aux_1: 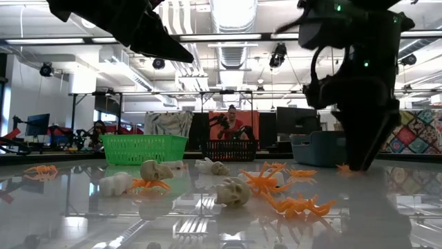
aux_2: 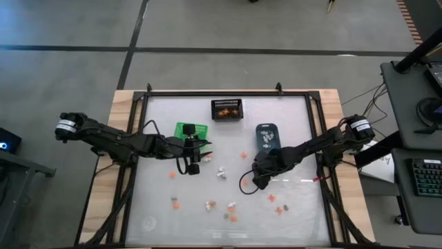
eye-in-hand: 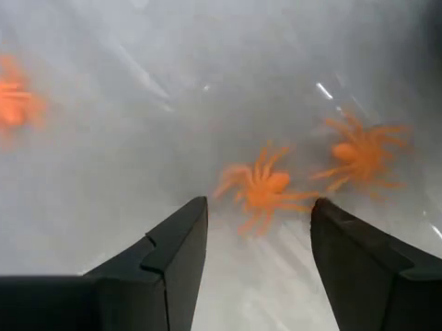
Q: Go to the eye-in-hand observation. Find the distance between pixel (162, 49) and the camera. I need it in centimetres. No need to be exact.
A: Somewhere near 10 cm.
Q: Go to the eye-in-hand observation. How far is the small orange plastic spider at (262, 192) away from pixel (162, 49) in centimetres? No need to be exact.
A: The distance is about 6 cm.
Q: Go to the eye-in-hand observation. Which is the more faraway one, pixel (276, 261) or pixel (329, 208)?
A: Probably pixel (276, 261).
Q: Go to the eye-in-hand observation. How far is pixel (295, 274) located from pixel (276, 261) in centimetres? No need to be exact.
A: Close to 1 cm.
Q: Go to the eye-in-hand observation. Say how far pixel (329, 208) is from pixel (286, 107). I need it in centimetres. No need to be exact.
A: Roughly 4 cm.
